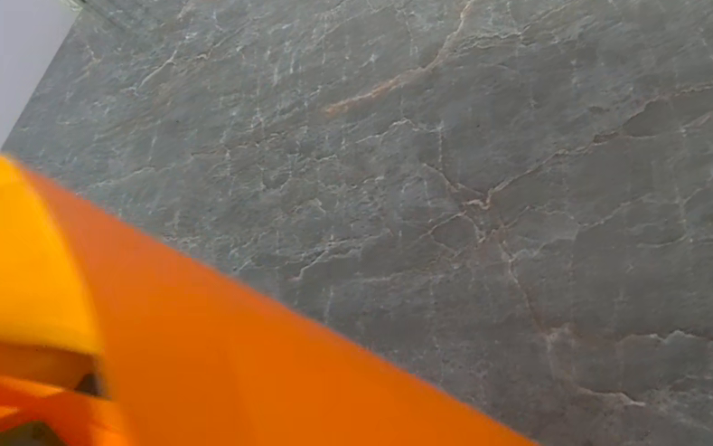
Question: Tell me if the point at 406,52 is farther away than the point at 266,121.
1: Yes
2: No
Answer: 2

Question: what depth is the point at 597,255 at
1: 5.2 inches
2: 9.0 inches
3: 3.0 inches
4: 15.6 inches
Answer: 2

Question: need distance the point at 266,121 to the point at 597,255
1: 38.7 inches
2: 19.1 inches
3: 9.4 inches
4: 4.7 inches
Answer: 3

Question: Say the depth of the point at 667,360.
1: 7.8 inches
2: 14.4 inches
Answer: 1

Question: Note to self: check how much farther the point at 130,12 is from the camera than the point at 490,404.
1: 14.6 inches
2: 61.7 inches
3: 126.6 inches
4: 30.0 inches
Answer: 1

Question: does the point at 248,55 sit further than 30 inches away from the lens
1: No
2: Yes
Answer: 1

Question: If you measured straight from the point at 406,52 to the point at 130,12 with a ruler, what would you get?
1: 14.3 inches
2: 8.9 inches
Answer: 1

